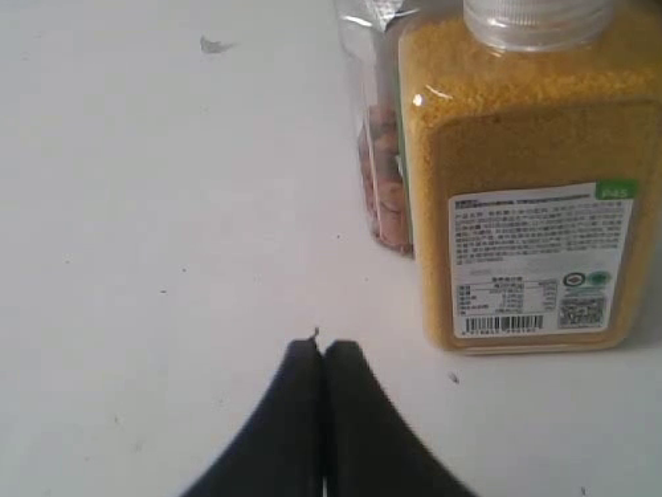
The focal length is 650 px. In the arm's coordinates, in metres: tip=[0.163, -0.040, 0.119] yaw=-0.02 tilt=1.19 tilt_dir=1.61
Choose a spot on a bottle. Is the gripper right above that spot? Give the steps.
Bottle: pixel (542, 178)
Where the gripper would land: below the picture
Error right in the picture ≈ 0.064 m
Error up in the picture ≈ 0.089 m
Picture right, in the arm's axes = (cos(yaw), sin(yaw)) = (cos(-0.02), sin(-0.02)) = (1.000, -0.020)
Picture up, in the arm's axes = (-sin(yaw), cos(yaw)) = (0.020, 1.000)
Move = error right × picture right + error up × picture up = 0.064 × (1.000, -0.020) + 0.089 × (0.020, 1.000) = (0.066, 0.088) m
New position = tip + move = (0.163, -0.040) + (0.066, 0.088) = (0.229, 0.048) m
Distance to move = √(0.066² + 0.088²) = 0.110 m
Lined up (within 0.02 m)? 0.110 ≥ 0.02, so no
